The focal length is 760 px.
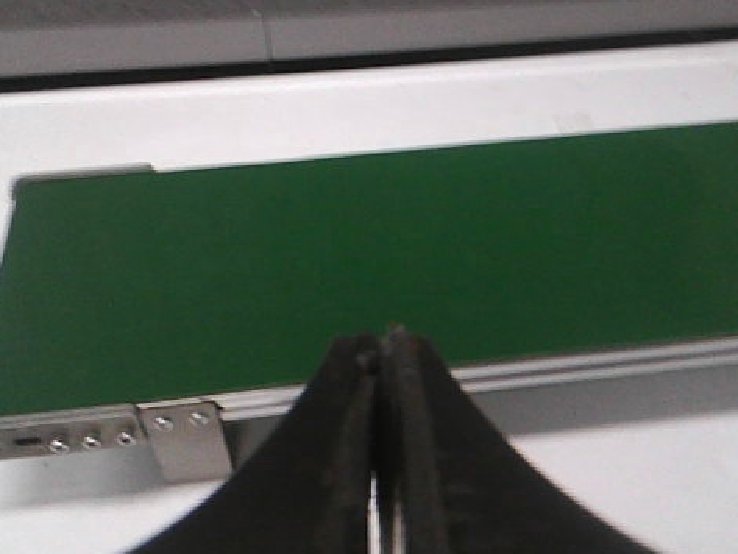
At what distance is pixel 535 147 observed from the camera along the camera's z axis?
45.1 cm

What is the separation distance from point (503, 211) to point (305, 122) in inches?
8.30

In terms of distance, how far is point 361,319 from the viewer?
1.229ft

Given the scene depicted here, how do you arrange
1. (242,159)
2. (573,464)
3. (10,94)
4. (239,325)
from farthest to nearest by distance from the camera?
(10,94), (242,159), (573,464), (239,325)

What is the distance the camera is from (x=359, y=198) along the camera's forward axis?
1.397 feet

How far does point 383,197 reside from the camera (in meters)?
0.427

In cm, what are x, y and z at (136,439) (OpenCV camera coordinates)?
(-10.4, 7.2, 35.3)

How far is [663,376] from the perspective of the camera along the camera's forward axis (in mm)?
435

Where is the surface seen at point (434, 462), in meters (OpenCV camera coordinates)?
(0.007, 0.019, 0.082)

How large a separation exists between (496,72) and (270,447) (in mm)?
565

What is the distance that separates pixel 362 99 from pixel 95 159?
202 mm

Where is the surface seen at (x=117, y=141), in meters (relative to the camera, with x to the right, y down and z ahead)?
(-0.183, -0.099, 0.556)

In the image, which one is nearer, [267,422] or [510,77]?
[267,422]

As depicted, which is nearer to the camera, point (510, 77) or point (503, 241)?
point (503, 241)

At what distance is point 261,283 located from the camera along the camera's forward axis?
0.388 meters

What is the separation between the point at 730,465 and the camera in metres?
0.401

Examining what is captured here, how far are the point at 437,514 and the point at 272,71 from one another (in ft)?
1.884

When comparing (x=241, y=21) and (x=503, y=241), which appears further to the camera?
(x=241, y=21)

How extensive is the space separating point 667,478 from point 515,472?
353mm

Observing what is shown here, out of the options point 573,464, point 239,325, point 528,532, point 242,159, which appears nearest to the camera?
point 528,532

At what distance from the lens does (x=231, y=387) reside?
0.351 meters

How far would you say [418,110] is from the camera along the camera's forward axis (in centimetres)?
58.0

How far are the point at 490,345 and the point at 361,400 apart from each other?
0.270 meters
